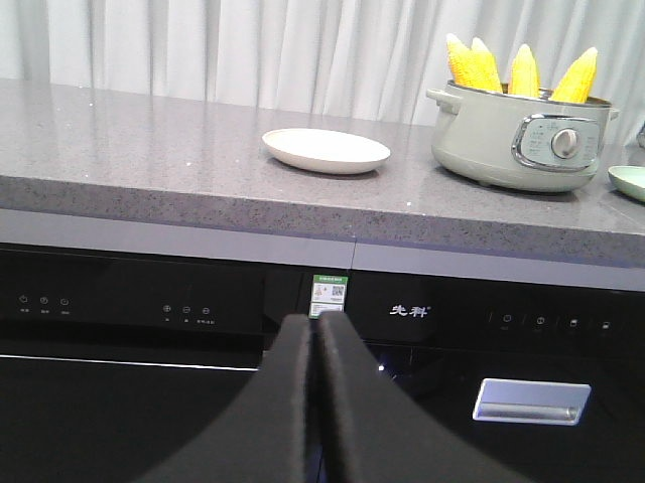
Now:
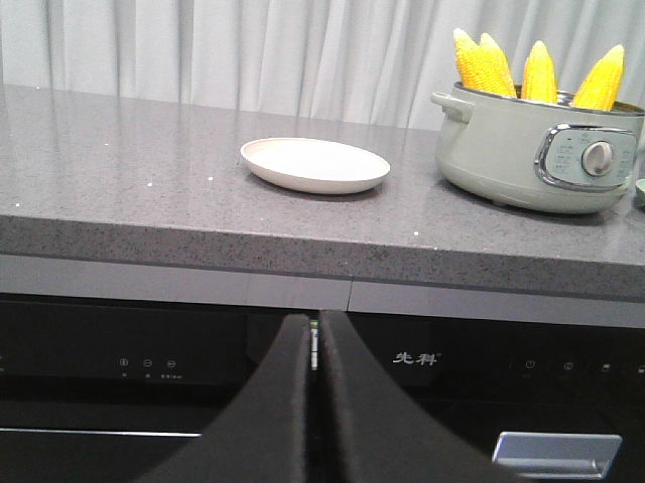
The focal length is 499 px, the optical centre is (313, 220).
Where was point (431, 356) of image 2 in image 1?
[422, 309]
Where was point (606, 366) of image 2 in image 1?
[573, 321]
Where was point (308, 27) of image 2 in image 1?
[322, 33]
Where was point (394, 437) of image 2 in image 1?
on the gripper
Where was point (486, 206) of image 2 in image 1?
[472, 186]
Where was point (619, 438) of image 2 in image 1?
[588, 387]
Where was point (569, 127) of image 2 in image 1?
[542, 116]
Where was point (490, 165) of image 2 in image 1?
[475, 150]
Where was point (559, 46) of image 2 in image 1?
[551, 50]
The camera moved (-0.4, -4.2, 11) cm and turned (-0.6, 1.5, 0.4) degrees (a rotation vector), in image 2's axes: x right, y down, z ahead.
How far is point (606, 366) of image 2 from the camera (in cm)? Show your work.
In image 1: (573, 321)
Lens distortion: small
Corrected for the turn = (573, 321) rotated by (0.6, -1.5, -0.4) degrees = (557, 313)
Parallax in y = 313 - 366 = -53 px
Pixels from centre = 313 - 220 = 93 px
Depth = (focal length * move down - pixels from centre * move ahead) / parallax = (499 * (-4.2) - 93 * 11) / (-53) = (-2095.8 - 1023) / (-53) = -3118.8 / (-53) = 58.8 cm
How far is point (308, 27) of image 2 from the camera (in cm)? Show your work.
In image 1: (322, 33)
Lens distortion: small
Corrected for the turn = (322, 33) rotated by (0.6, -1.5, -0.4) degrees = (308, 27)
Parallax in x = 308 - 308 = 0 px, too small to triangulate
Depth by eye: about 103.6 cm
